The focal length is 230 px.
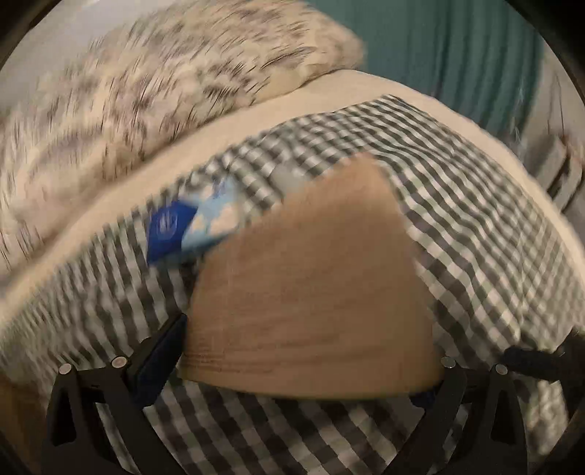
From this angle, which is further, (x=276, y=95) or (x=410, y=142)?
(x=276, y=95)

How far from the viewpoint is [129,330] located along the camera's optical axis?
123 millimetres

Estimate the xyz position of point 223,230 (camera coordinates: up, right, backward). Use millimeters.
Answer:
(12, -36, -132)

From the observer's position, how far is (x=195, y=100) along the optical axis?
21.9cm

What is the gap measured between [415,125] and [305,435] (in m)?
0.305

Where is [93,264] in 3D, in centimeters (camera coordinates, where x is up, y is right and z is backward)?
(-1.3, -18.2, -15.8)

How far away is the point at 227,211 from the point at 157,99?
0.201m

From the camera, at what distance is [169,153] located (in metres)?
0.238

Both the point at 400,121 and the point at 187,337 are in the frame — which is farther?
the point at 400,121

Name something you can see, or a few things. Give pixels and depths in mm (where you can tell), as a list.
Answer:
- checked cloth (475, 227): 133 mm
- blue packet (190, 227): 137 mm
- tan box (311, 289)

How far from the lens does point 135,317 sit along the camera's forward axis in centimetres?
12.8

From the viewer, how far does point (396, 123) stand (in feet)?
0.672

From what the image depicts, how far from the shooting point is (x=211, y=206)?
0.142m

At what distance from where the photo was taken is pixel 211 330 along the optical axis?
0.089 m

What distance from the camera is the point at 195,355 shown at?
0.089m

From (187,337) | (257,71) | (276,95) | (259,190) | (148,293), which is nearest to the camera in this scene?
(187,337)

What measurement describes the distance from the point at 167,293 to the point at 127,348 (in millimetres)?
51

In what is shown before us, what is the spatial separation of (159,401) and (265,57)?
0.404 m
